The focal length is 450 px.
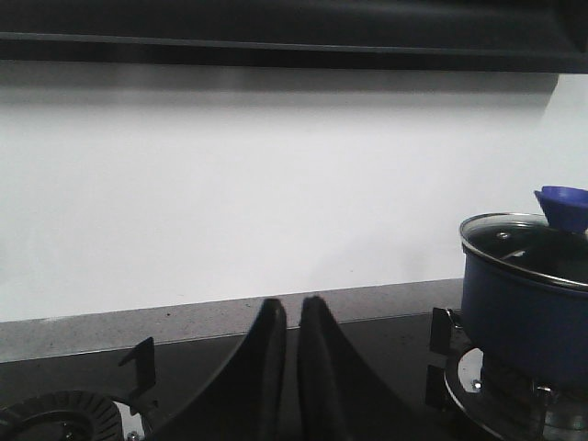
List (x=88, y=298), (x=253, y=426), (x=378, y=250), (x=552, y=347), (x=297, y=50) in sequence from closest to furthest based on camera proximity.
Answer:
1. (x=253, y=426)
2. (x=552, y=347)
3. (x=297, y=50)
4. (x=88, y=298)
5. (x=378, y=250)

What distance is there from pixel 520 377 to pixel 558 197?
0.151 m

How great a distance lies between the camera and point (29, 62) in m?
0.486

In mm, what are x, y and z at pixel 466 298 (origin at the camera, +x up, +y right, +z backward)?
(-83, 149, -396)

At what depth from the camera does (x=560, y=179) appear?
69.2 cm

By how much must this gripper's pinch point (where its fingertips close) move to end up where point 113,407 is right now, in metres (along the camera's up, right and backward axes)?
(-0.131, -0.145, -0.250)

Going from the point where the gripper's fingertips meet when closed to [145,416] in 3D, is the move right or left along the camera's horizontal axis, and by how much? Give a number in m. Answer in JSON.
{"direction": "left", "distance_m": 0.127}

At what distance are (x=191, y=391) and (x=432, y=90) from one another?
1.544 ft

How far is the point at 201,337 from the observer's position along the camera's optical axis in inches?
20.77

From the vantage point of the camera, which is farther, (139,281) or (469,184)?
(469,184)

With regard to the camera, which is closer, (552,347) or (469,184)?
(552,347)

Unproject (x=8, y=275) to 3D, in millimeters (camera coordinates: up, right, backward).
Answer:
(-86, -336, -537)

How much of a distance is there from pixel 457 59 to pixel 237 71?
0.855 feet

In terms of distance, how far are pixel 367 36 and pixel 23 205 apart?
435 mm

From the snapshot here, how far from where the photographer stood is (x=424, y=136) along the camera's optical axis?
2.047 feet

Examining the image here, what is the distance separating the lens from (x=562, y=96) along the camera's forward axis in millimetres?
664

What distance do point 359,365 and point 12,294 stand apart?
23.01 inches

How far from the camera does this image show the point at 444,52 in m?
0.529

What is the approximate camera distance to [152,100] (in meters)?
0.526

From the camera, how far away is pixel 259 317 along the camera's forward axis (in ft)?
0.315

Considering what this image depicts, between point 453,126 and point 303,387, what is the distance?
595mm

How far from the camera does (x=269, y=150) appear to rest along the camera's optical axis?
22.62 inches

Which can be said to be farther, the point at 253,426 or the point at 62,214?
the point at 62,214

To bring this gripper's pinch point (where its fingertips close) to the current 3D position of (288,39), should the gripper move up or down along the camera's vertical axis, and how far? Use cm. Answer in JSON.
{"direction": "up", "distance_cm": 20.9}

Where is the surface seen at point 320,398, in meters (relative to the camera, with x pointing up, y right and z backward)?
(-0.031, 0.004, -0.071)

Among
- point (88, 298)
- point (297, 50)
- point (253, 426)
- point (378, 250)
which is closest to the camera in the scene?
point (253, 426)

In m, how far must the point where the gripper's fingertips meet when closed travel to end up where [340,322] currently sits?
0.461
